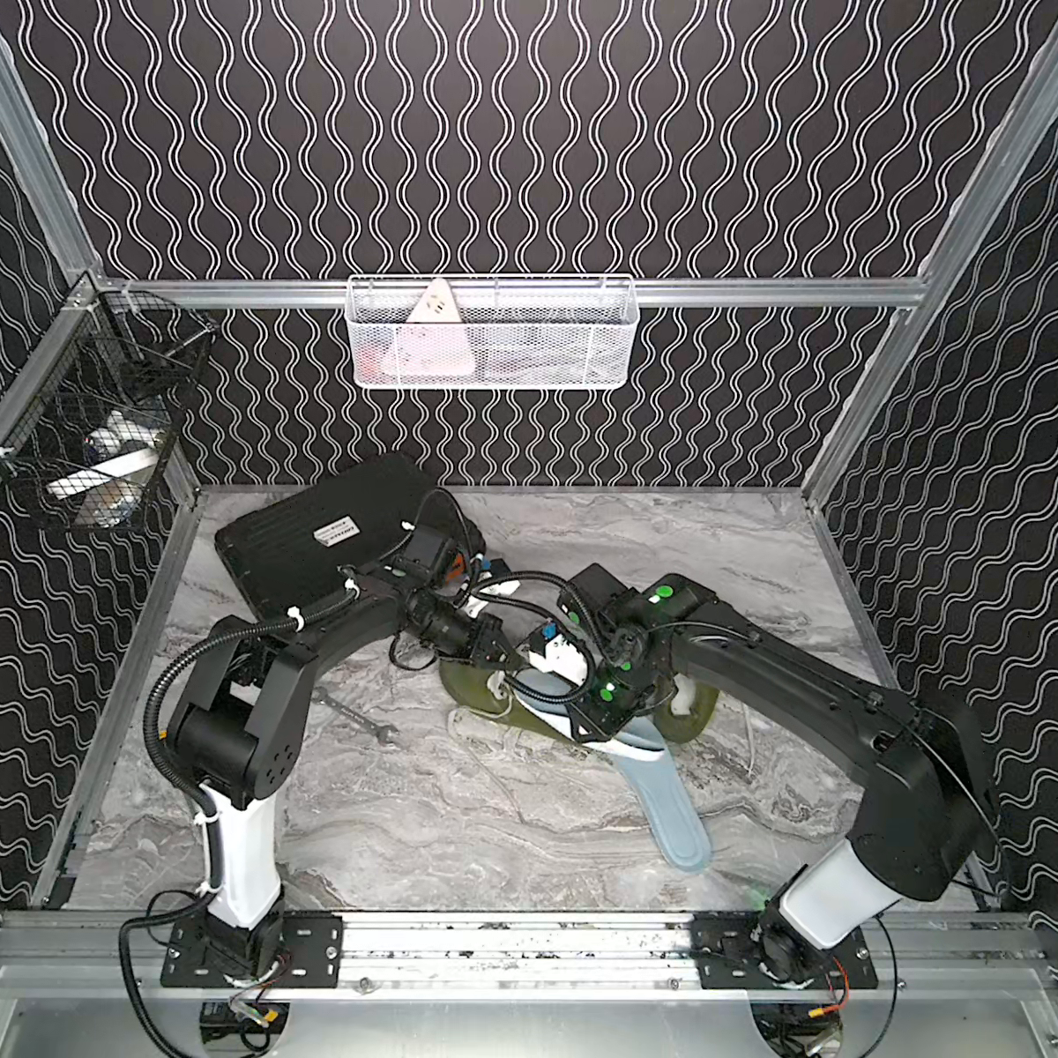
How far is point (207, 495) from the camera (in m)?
1.24
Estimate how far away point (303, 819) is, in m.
0.86
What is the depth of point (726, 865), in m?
0.82
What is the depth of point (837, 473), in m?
1.20
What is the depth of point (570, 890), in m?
0.81
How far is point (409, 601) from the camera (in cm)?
71.5
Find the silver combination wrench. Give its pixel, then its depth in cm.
(386, 732), 93.1 cm
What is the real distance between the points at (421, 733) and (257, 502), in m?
0.56
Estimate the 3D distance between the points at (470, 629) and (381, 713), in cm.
22.8
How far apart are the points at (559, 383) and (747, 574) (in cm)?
47.4
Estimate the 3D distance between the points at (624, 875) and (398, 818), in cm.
29.3
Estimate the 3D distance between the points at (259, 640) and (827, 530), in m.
1.10
